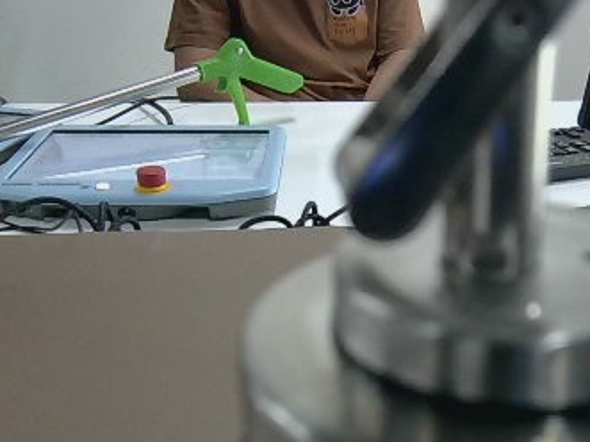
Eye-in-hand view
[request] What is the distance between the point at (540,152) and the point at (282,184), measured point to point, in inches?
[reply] 31.2
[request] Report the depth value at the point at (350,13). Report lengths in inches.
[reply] 64.1
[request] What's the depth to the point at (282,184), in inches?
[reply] 37.6
